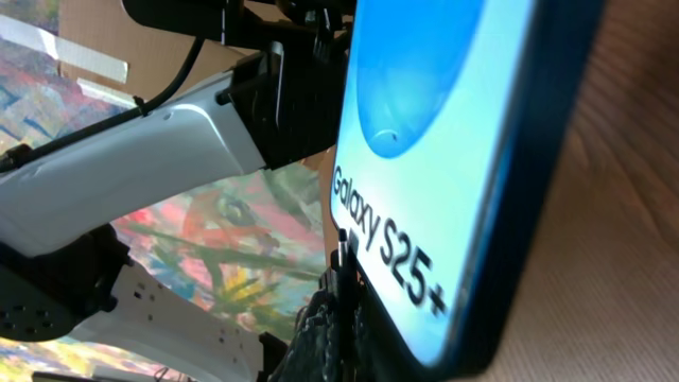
The distance from the camera to the spot at (586, 278) is 26.3 cm.
The spot at (205, 96) lies at roughly 20.3 cm from the camera.
The spot at (530, 279) lies at roughly 30.2 cm from the camera.
